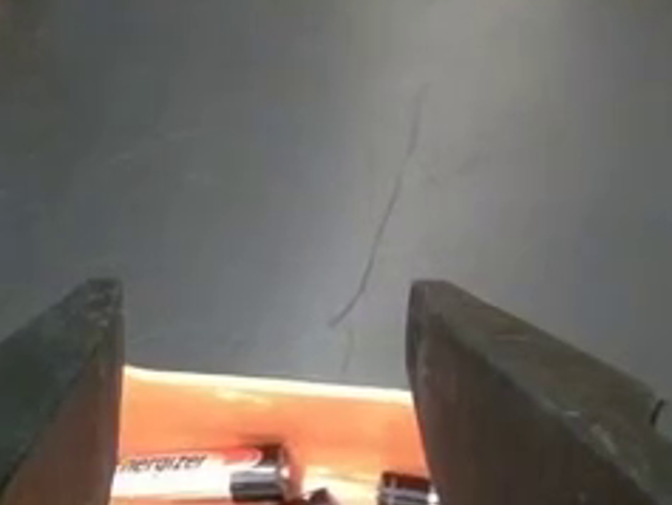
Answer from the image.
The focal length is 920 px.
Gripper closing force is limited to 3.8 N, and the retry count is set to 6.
Please tell me whether the orange tray @ (245, 412) or pixel (216, 41) is farther from the camera. Answer: pixel (216, 41)
Which is farther from the spot the photo was taken from, pixel (477, 472) or pixel (214, 347)? Answer: pixel (214, 347)
what depth is pixel (622, 341) at
(Unit: cm) Answer: 26.8
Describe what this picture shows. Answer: Two dark gripper fingers reach over a grey surface toward an orange container holding an Energizer battery and other partly visible items.
Distance of pixel (18, 256) from the lens? (Unit: cm) Answer: 30.7
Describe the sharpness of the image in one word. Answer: Blurry
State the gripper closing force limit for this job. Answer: 3.8 N
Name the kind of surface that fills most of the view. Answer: A smooth, scuffed grey surface
